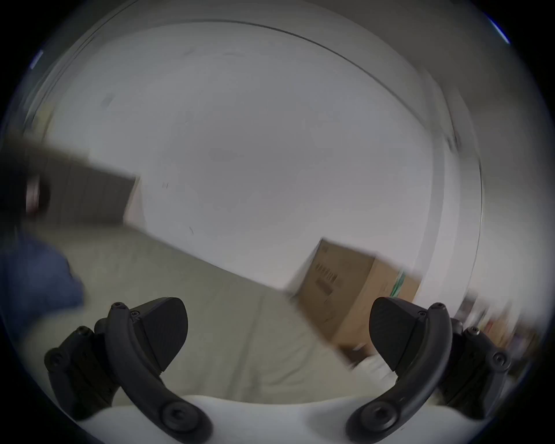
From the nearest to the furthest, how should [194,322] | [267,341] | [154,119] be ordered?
[194,322], [267,341], [154,119]

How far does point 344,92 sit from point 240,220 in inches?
62.87

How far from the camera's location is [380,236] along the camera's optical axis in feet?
4.431

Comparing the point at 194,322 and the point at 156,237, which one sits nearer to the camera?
the point at 194,322

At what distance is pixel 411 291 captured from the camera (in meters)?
0.714

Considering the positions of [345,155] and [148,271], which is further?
[345,155]

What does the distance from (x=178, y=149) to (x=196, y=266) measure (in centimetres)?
86.0

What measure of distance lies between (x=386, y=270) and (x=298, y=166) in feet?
2.989

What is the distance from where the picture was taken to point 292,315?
85.4 cm

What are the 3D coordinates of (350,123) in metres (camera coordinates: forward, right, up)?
(1.235, 0.670, 0.910)

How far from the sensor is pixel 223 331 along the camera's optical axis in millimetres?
484

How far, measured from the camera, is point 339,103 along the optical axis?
1.211m

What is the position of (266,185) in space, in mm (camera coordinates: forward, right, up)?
(1150, -79, 264)

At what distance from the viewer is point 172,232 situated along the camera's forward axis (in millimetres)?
1031

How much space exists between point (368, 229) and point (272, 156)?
102.6 cm

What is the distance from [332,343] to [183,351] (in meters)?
0.667

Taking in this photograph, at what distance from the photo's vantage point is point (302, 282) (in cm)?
123.3

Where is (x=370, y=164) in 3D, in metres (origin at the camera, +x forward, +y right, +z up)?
(1.288, 0.852, 0.525)

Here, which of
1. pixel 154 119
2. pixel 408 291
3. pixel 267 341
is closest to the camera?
pixel 267 341

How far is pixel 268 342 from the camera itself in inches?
21.05

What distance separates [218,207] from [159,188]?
497mm

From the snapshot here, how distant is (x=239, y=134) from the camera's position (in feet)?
3.579
